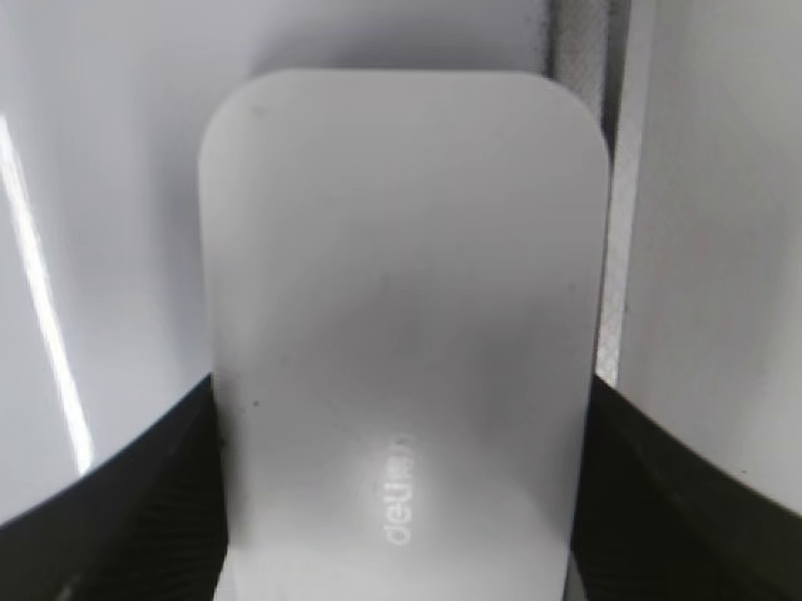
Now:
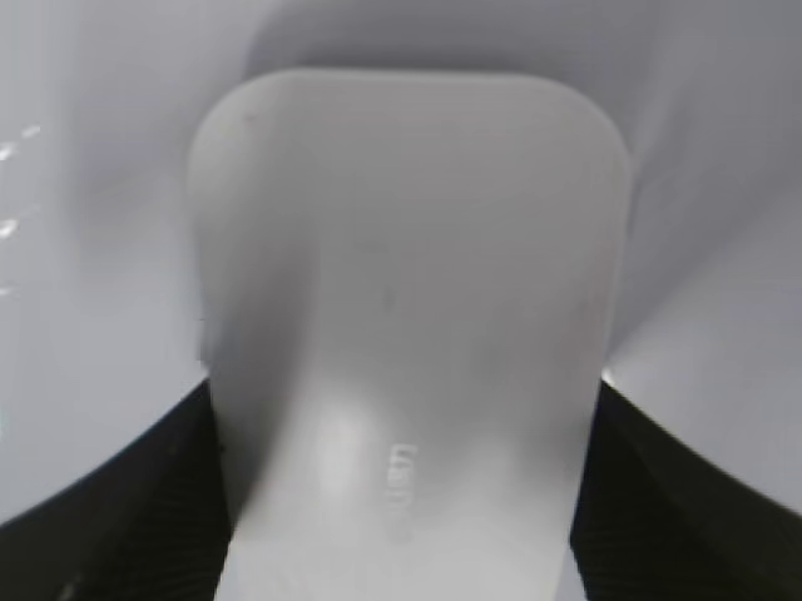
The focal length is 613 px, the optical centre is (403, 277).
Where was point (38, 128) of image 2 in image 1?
out of view
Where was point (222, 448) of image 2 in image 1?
on the gripper
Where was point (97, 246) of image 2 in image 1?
out of view
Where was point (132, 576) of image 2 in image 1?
on the gripper
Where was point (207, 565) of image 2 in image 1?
on the gripper
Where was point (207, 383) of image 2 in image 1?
on the gripper
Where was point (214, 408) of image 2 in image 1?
on the gripper
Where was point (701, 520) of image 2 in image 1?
on the gripper
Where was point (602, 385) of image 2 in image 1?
on the gripper
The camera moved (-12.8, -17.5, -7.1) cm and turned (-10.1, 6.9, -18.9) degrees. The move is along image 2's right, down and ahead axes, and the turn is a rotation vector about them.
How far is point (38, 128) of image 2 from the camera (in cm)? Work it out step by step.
Same point in image 1: out of view, so can't triangulate
Depth by eye ~ 11.6 cm
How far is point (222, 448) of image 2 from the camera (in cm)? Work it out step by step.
Same point in image 1: it moves with the camera, so can't triangulate
Depth by eye ~ 10.2 cm
